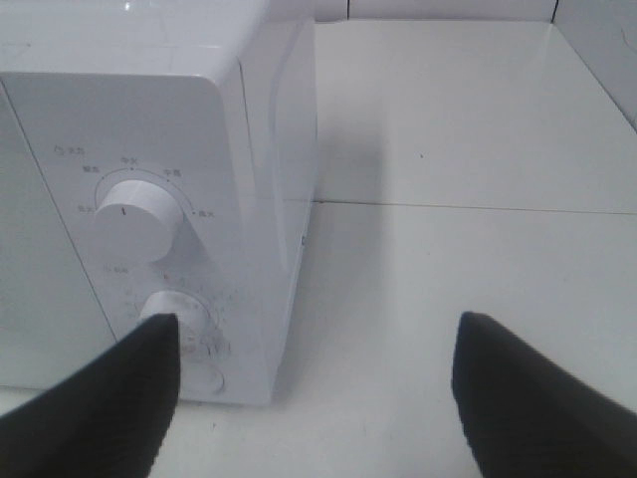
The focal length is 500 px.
What is the depth value of the point at (176, 183) in mm? Answer in a sentence.
=> The estimated depth of the point at (176, 183) from the camera is 229 mm.
How far away from the viewer does the point at (212, 440) sit in mm? Answer in a sentence.
=> Along the camera's viewing axis, the point at (212, 440) is 344 mm out.
For this image, is the point at (368, 34) less than 390 mm away from the camera?
=> No
